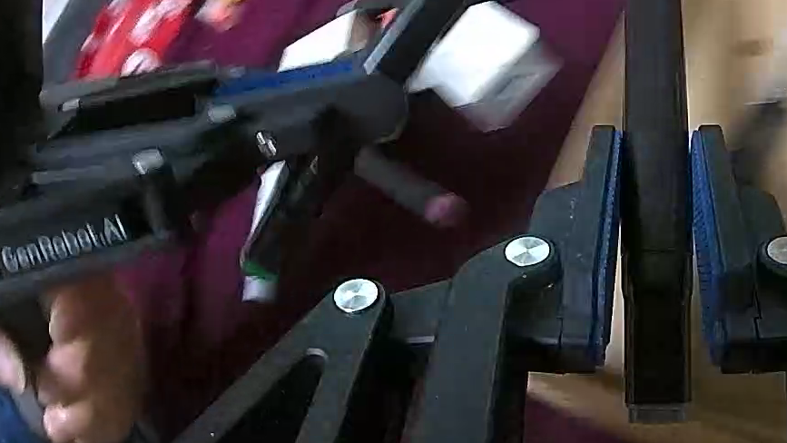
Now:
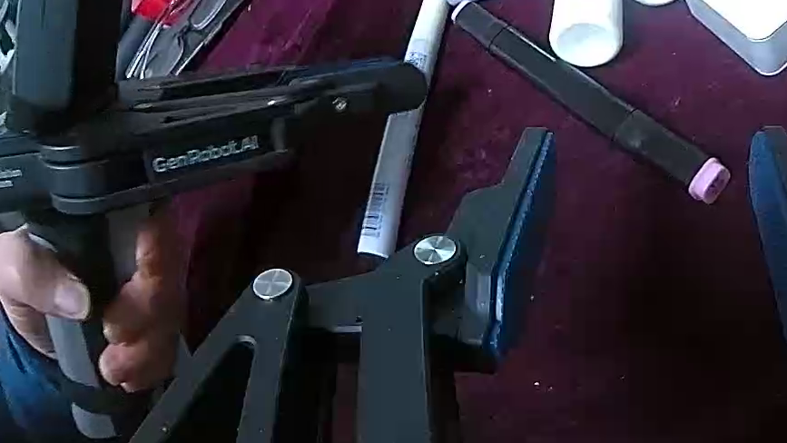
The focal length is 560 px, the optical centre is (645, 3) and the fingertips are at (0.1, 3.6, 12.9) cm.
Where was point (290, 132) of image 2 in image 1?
[169, 208]
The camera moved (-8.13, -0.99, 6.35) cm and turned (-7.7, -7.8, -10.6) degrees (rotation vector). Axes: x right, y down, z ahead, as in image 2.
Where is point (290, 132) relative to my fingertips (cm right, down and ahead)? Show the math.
Same point in image 1: (169, 208)
Lens distortion: too large to triangulate
Depth ≈ 12.9 cm
Right of the camera ≈ -9.8 cm
Down from the camera ≈ 3.6 cm
From the fingertips = (right, down, depth) − fingertips = (-9.8, 3.6, 12.9) − (0.1, 3.6, 12.9) = (-9.9, 0.0, 0.0) cm
Between the fingers? no
